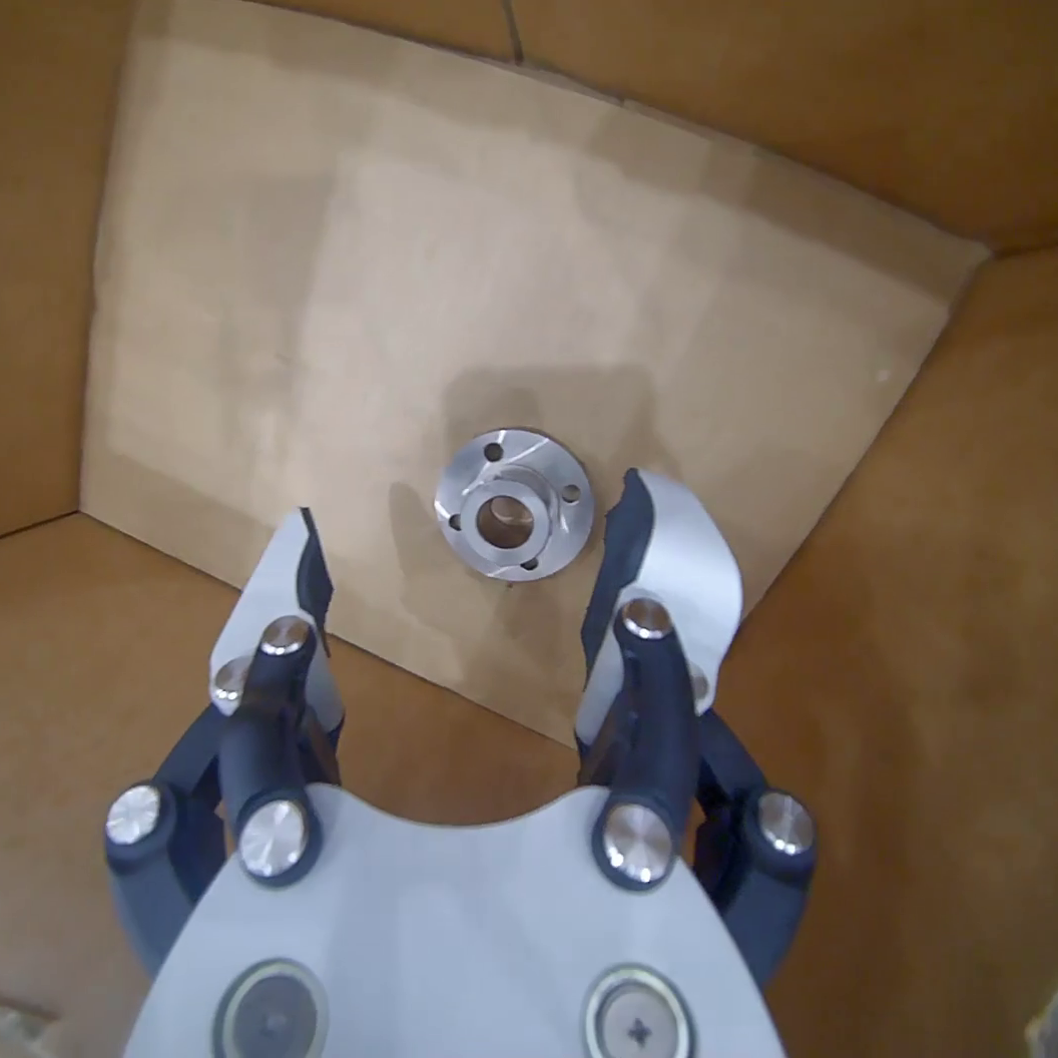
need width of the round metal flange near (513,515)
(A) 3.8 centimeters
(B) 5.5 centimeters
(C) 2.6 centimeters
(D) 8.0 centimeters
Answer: B
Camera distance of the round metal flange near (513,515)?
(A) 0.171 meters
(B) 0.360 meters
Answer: A
